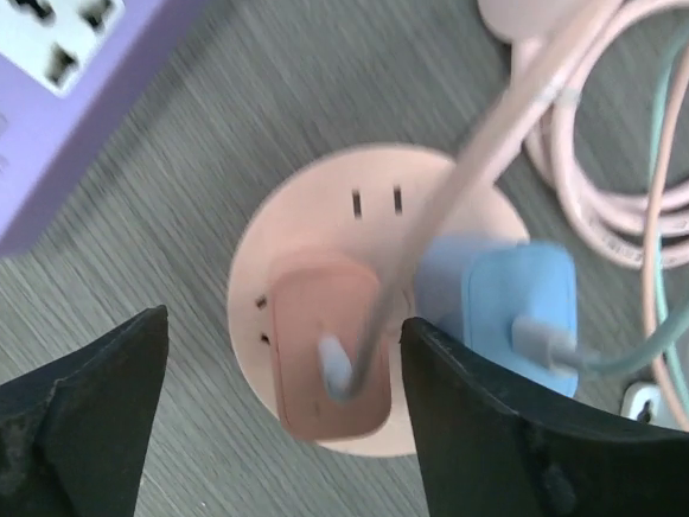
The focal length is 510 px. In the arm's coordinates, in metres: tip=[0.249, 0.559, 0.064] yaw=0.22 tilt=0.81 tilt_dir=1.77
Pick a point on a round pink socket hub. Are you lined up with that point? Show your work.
Round pink socket hub: pixel (308, 211)
Going straight down, the gripper lands at: (282, 324)
Gap right in the image ≈ 0.007 m
Gap up in the image ≈ 0.032 m
Image right, in the arm's axes = (cos(yaw), sin(yaw)) = (cos(0.22), sin(0.22)) = (0.976, 0.218)
Image up, in the arm's axes = (-sin(yaw), cos(yaw)) = (-0.218, 0.976)
Move = gap right * image right + gap up * image up = 0.007 * (0.976, 0.218) + 0.032 * (-0.218, 0.976) = (0.000, 0.033) m
Target = tip + move = (0.249, 0.559) + (0.000, 0.033) = (0.249, 0.592) m
Length of the move = sqrt(0.000^2 + 0.033^2) = 0.033 m
Lined up (within 0.02 m)? 0.033 >= 0.02, so no
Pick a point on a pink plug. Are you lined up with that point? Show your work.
Pink plug: pixel (327, 358)
Going straight down, the gripper lands at: (282, 324)
Gap right in the image ≈ 0.012 m
Gap up in the image ≈ -0.008 m
Image right, in the arm's axes = (cos(yaw), sin(yaw)) = (cos(0.22), sin(0.22)) = (0.976, 0.218)
Image up, in the arm's axes = (-sin(yaw), cos(yaw)) = (-0.218, 0.976)
Move = gap right * image right + gap up * image up = 0.012 * (0.976, 0.218) + (-0.008) * (-0.218, 0.976) = (0.013, -0.005) m
Target = tip + move = (0.249, 0.559) + (0.013, -0.005) = (0.262, 0.554) m
Length of the move = sqrt(0.013^2 + (-0.005)^2) = 0.014 m
Lined up (within 0.02 m)? 0.014 < 0.02, so yes
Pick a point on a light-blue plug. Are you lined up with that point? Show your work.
Light-blue plug: pixel (511, 306)
Going straight down, the gripper lands at: (282, 324)
Gap right in the image ≈ 0.051 m
Gap up in the image ≈ 0.010 m
Image right, in the arm's axes = (cos(yaw), sin(yaw)) = (cos(0.22), sin(0.22)) = (0.976, 0.218)
Image up, in the arm's axes = (-sin(yaw), cos(yaw)) = (-0.218, 0.976)
Move = gap right * image right + gap up * image up = 0.051 * (0.976, 0.218) + 0.010 * (-0.218, 0.976) = (0.048, 0.021) m
Target = tip + move = (0.249, 0.559) + (0.048, 0.021) = (0.297, 0.580) m
Length of the move = sqrt(0.048^2 + 0.021^2) = 0.052 m
Lined up (within 0.02 m)? 0.052 >= 0.02, so no
